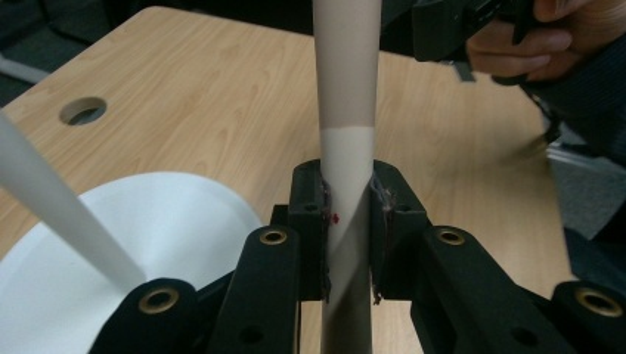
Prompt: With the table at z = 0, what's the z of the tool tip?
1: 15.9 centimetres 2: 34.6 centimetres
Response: 1

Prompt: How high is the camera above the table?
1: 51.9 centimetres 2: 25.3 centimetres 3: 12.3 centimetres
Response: 2

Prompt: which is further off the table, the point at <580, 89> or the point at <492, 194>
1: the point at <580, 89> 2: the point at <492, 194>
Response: 1

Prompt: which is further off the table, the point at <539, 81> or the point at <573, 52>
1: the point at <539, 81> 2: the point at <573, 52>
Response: 2

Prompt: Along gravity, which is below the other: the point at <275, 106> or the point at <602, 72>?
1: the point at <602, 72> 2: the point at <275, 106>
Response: 2

